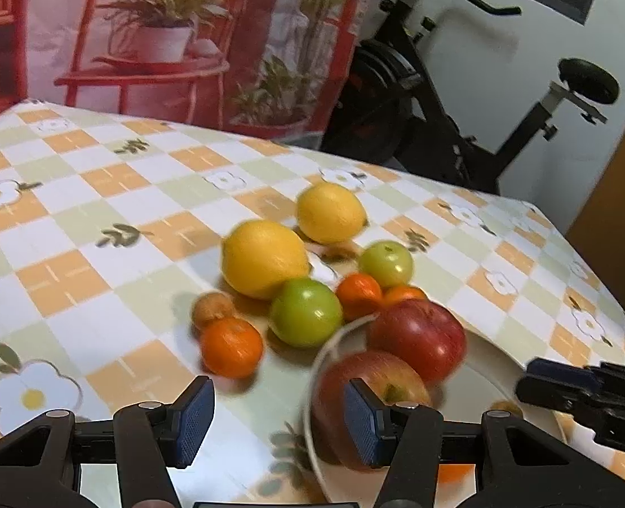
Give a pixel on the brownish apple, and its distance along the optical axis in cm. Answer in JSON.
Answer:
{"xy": [372, 366], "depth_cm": 20.8}

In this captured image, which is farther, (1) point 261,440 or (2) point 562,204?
(2) point 562,204

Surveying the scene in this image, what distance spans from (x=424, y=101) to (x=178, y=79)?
0.825 metres

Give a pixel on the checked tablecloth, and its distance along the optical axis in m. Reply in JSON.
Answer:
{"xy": [60, 273], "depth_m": 0.272}

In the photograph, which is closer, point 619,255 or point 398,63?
point 619,255

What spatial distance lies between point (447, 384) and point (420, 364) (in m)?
0.070

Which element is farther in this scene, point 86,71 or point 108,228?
point 86,71

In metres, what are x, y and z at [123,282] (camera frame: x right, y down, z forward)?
(-0.137, 0.019, 0.286)

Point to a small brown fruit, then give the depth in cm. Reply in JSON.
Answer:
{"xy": [213, 308], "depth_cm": 26.1}

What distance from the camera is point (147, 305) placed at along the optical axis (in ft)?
0.907

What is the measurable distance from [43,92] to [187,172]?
51.5 centimetres

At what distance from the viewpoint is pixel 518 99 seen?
135.3cm

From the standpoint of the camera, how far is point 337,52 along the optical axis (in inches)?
50.57

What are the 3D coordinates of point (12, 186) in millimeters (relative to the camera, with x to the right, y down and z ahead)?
(-289, -73, 332)

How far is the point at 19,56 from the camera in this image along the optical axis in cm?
57.8

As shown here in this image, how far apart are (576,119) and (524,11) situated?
435 millimetres

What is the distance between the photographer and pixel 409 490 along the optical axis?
0.212 ft

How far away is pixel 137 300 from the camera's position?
10.88 inches

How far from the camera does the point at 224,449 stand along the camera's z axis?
211 millimetres

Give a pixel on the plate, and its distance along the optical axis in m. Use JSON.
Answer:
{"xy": [500, 374], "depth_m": 0.302}

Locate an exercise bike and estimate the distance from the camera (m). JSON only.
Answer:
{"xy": [478, 164], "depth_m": 1.259}

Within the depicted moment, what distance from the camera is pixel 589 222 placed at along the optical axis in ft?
2.772
